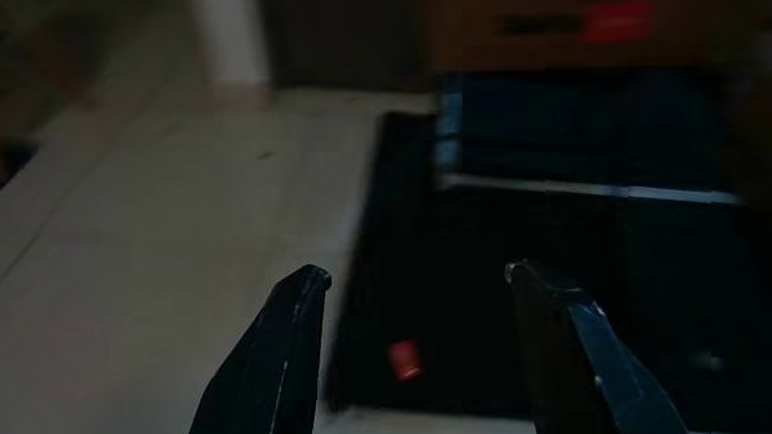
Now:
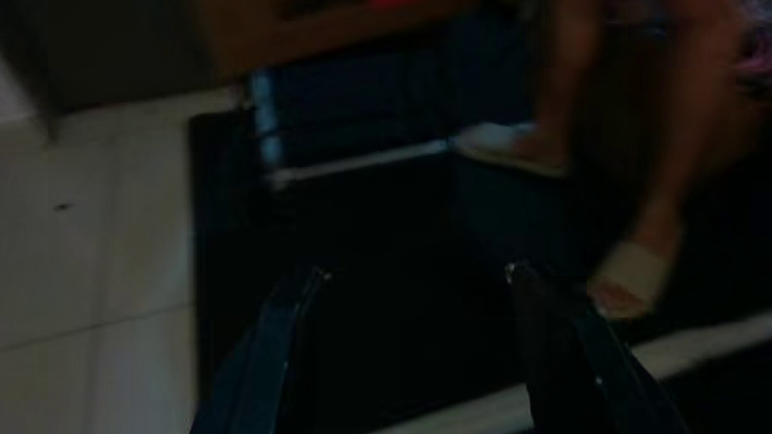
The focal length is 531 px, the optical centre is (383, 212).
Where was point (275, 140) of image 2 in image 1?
[452, 145]
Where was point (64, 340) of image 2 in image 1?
[240, 259]
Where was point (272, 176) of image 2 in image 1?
[442, 177]
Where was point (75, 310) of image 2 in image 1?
[255, 238]
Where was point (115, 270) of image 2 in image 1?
[293, 217]
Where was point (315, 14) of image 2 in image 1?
[530, 34]
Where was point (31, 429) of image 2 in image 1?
[200, 318]
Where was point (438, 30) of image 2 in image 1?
[640, 74]
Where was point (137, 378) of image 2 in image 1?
hidden
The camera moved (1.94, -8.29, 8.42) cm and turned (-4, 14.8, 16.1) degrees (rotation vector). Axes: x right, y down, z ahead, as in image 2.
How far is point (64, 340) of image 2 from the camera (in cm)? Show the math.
Same point in image 1: (240, 259)
Lens distortion: small
Corrected for the turn = (240, 259) rotated by (4, -14.8, -16.1) degrees = (98, 287)
Disparity in y = 287 - 340 = -53 px
Pixels from centre = 287 - 212 = 75 px
Depth = (focal length * move down - pixels from centre * move ahead) / disparity = (531 * (-8.29) - 75 * 8.42) / (-53) = (-4401.99 - 631.5) / (-53) = -5033.49 / (-53) = 95.0 cm
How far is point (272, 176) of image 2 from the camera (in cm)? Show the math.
Same point in image 1: (442, 177)
Lens distortion: small
Corrected for the turn = (442, 177) rotated by (4, -14.8, -16.1) degrees = (288, 144)
Disparity in y = 144 - 176 = -32 px
Pixels from centre = 144 - 212 = -68 px
Depth = (focal length * move down - pixels from centre * move ahead) / disparity = (531 * (-8.29) - (-68) * 8.42) / (-32) = (-4401.99 - (-572.56)) / (-32) = -3829.43 / (-32) = 119.7 cm
